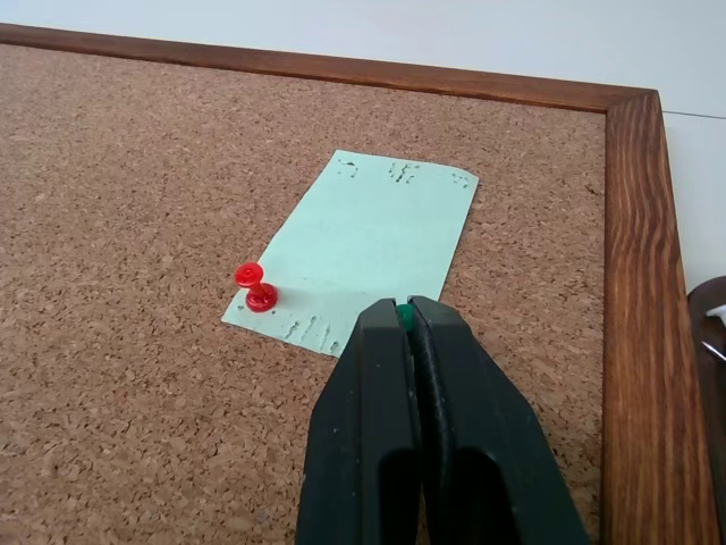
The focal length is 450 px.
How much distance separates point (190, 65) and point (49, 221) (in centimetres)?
10.4

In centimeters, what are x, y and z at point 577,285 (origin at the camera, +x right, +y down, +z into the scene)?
(5.6, 0.3, 11.1)

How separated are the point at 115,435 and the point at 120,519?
1.7cm

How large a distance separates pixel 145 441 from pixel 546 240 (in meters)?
0.109

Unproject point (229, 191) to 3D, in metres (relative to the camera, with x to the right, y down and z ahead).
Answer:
(-0.041, -0.027, 0.143)

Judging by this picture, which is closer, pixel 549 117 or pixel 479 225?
pixel 479 225

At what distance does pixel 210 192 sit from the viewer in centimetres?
14.3

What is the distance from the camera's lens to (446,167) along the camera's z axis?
0.142 m

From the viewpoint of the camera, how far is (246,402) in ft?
0.318

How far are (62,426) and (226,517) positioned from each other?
43 millimetres

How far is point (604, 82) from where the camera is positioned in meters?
0.193

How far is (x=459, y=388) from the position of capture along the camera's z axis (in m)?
0.067

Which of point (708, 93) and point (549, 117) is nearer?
point (549, 117)

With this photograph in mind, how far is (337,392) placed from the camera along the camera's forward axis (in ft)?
0.234

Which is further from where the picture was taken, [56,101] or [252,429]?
[56,101]

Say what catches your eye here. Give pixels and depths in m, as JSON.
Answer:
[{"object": "small red plastic-headed pushpin", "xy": [258, 286], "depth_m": 0.107}]

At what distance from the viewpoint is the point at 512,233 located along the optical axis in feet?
0.406

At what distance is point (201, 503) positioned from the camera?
0.084m
